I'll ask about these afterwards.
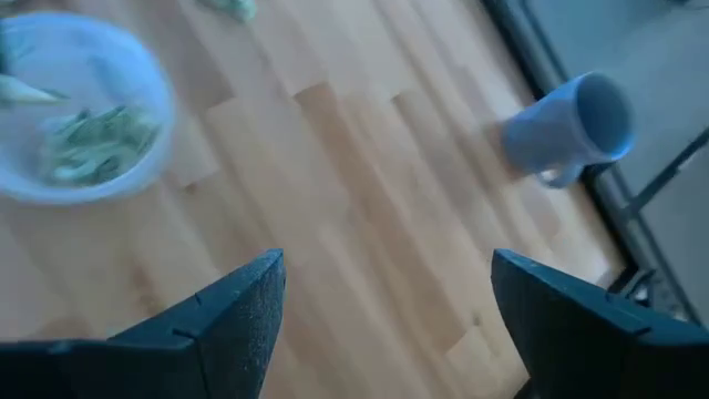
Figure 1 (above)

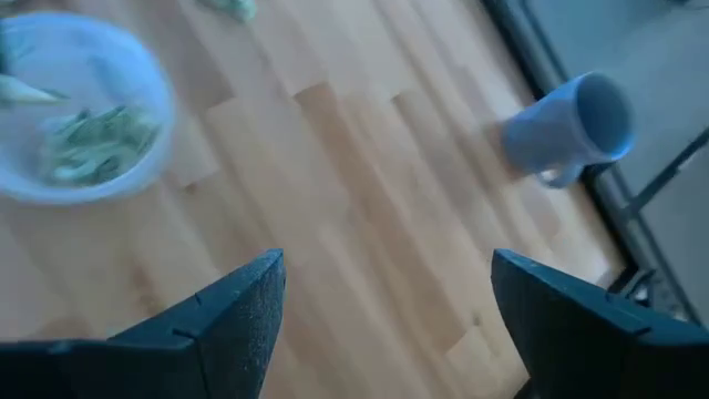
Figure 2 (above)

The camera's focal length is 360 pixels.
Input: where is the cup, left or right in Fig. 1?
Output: right
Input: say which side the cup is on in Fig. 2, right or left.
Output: right
